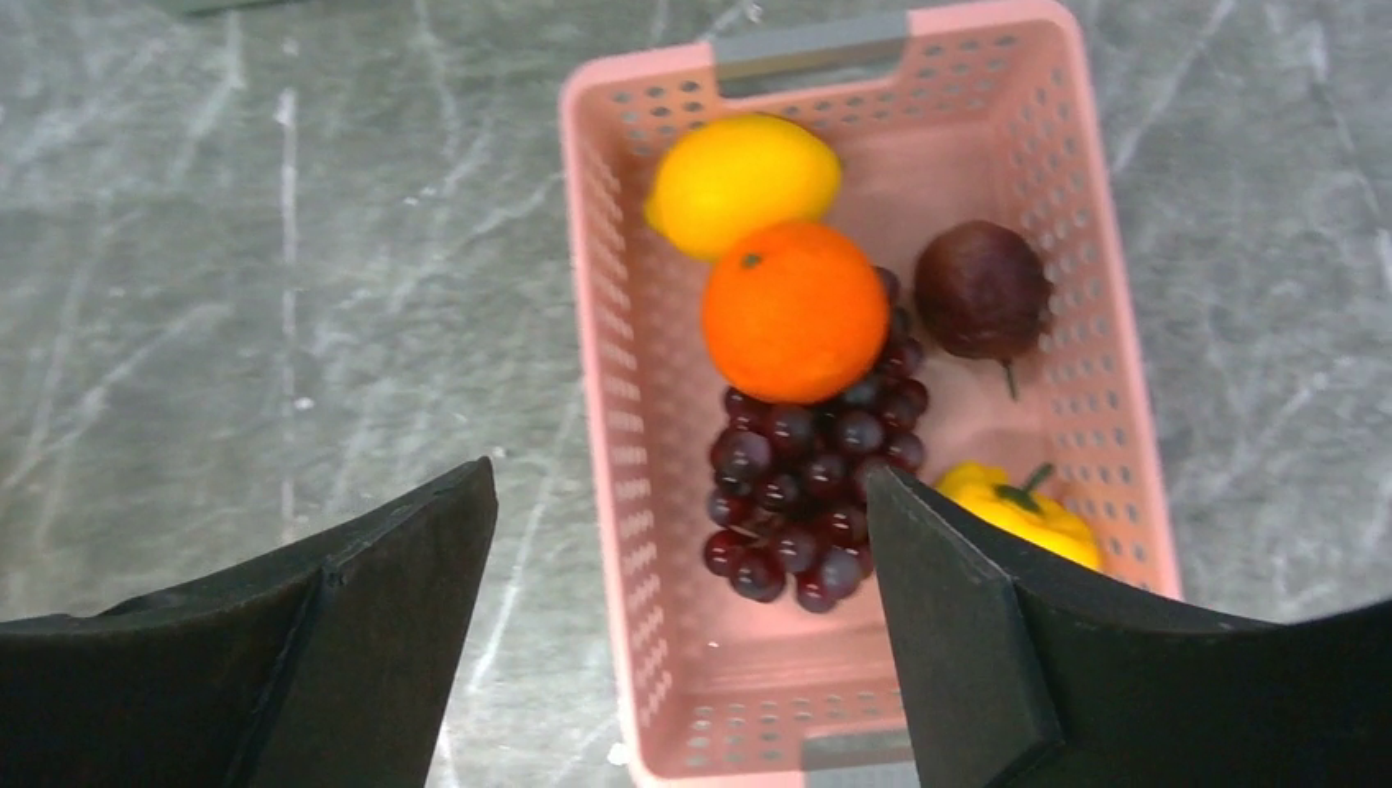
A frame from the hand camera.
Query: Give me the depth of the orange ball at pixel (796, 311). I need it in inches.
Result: Approx. 10.7 in.
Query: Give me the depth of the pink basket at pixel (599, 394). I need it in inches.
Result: Approx. 11.0 in.
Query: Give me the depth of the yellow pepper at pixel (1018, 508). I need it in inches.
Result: Approx. 11.7 in.
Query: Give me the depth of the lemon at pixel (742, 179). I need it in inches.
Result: Approx. 12.1 in.
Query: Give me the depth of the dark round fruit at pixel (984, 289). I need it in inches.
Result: Approx. 11.8 in.
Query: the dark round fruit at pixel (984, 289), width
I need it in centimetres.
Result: Approx. 5.9 cm.
